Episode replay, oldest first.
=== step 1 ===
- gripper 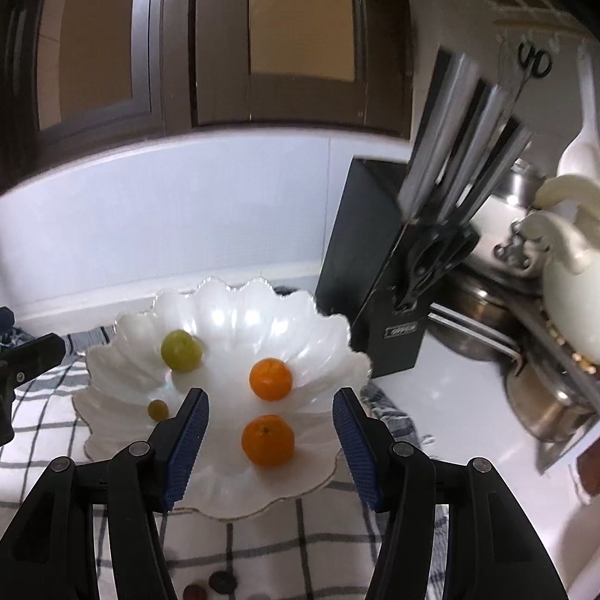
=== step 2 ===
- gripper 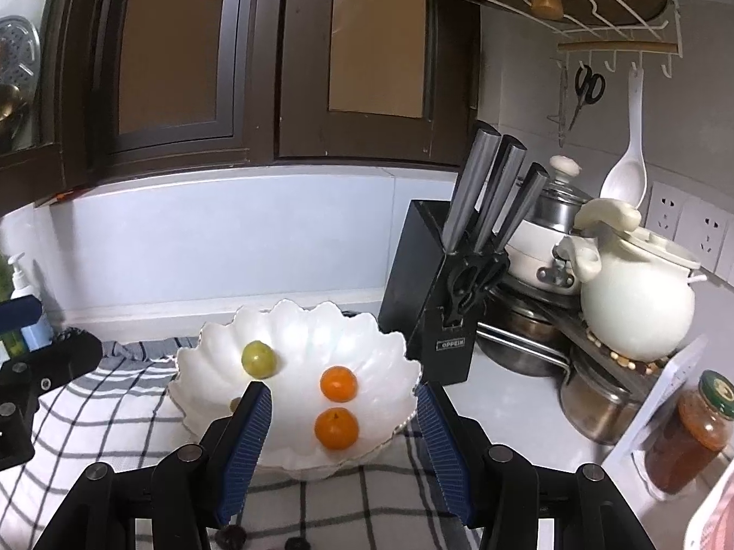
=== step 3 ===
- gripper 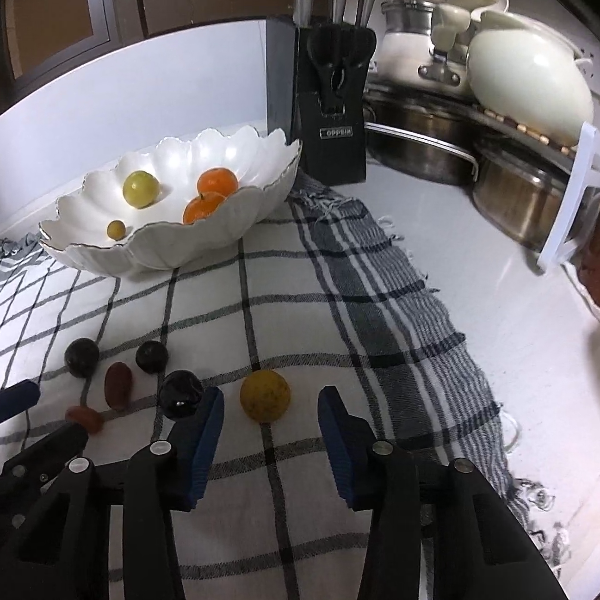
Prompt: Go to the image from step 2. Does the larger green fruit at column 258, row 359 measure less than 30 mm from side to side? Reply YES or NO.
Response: NO

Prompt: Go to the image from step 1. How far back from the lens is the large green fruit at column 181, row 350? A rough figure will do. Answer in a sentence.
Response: The depth of the large green fruit at column 181, row 350 is 300 mm.

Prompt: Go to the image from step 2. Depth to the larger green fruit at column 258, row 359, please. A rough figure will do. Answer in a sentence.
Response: The image puts the larger green fruit at column 258, row 359 at a depth of 406 mm.

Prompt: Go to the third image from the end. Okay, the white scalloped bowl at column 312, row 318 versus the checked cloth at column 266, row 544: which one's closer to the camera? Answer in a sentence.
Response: Of the white scalloped bowl at column 312, row 318 and the checked cloth at column 266, row 544, the one in front from the camera's view is the checked cloth.

